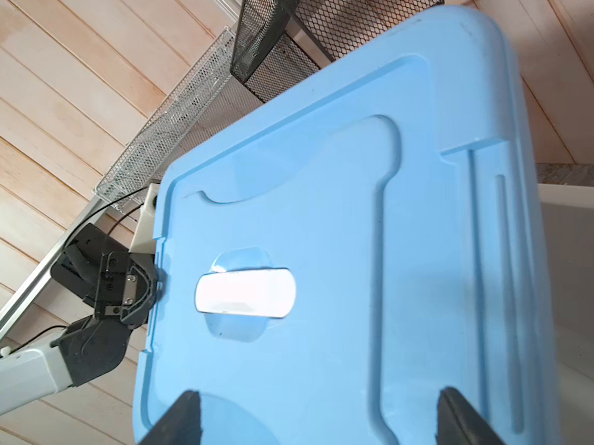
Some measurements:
Would 0.043 meters of travel straight ahead put the fingertips further forward than the blue lid? Yes or no?
No.
To line up with the blue lid, should the gripper sidestep left or right?
right
